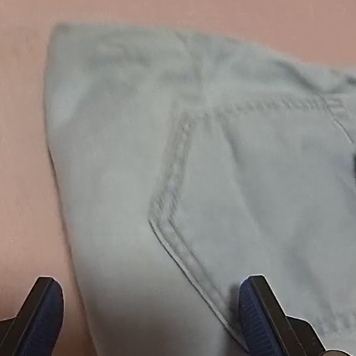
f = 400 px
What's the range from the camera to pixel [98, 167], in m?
0.143

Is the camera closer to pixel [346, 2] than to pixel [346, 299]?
no

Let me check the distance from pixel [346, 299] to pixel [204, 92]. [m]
0.104

